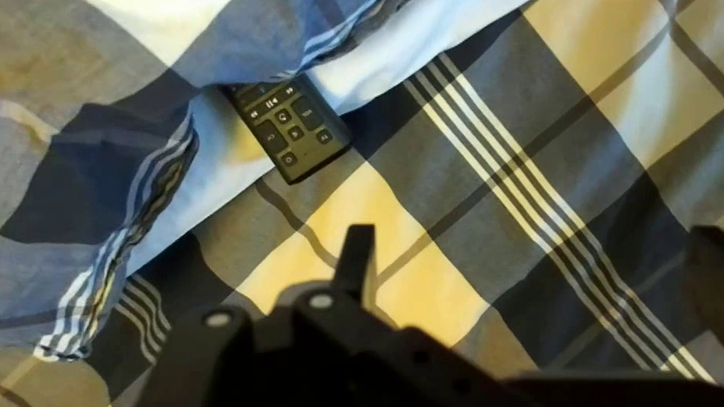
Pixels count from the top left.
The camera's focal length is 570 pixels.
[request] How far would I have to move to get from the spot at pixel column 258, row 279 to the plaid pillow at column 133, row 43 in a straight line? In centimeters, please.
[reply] Just about 27.7 cm.
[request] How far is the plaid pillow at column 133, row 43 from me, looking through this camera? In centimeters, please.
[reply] That's 23.8 cm.
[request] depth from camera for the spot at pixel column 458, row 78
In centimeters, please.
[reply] 40.5 cm, roughly.
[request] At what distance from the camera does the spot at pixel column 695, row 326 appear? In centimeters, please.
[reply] Approximately 43.7 cm.
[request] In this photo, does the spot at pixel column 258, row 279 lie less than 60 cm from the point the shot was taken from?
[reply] yes
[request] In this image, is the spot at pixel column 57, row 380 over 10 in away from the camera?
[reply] yes
